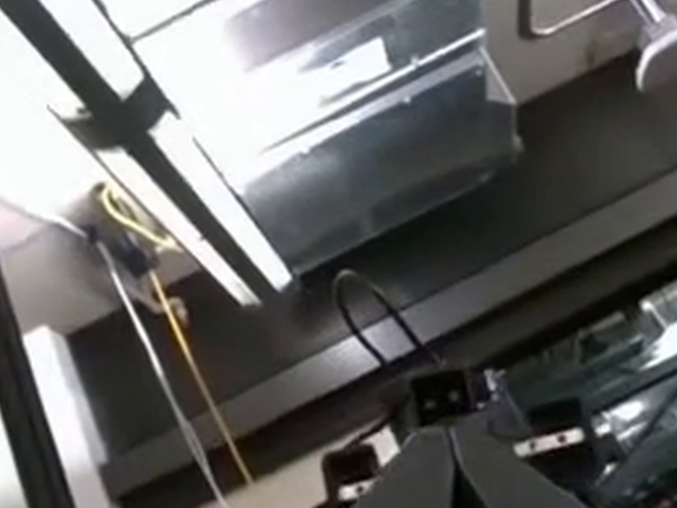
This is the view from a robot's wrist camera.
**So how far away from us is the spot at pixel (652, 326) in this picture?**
137.1 inches.

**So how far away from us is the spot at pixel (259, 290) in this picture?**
112.8 inches.

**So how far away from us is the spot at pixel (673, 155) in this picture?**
137.5 inches.

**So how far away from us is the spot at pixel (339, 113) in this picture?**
109.8 inches.

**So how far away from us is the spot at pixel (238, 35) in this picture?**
93.0 inches.

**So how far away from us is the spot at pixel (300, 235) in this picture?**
128.1 inches.

